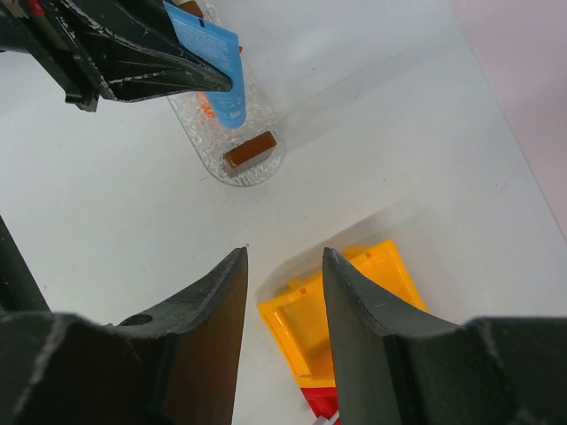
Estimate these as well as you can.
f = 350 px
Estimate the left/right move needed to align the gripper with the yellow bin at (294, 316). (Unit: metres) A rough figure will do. 0.01 meters to the right
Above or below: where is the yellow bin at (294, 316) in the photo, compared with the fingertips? below
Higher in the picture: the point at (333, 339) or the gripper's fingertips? the gripper's fingertips
